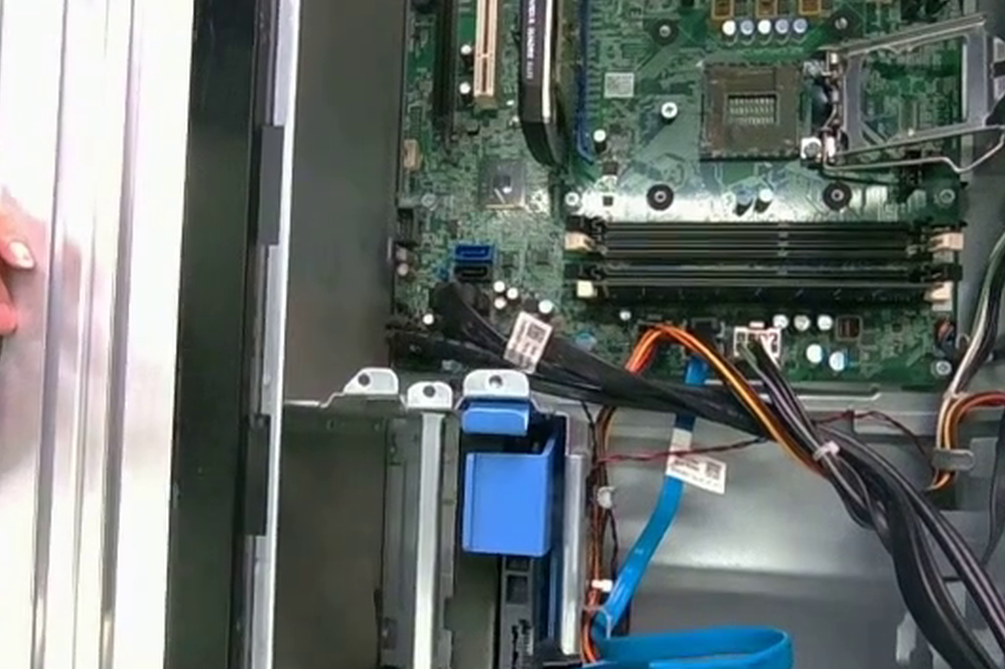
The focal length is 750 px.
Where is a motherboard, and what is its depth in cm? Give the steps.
Pixel: (719, 144)
Edge pixels: (402, 143), (965, 173)
Apparent size = √((965 - 402)² + (173 - 143)²) = 564 px
Physical size ≈ 24.6 cm
Distance from the camera = focal length · physical size / apparent size = 750 · 24.6 / 564 = 32.7 cm
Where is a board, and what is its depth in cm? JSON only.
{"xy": [647, 48], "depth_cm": 33.8}
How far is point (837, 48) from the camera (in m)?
0.32
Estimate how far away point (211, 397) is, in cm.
19.4
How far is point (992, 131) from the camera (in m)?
0.29
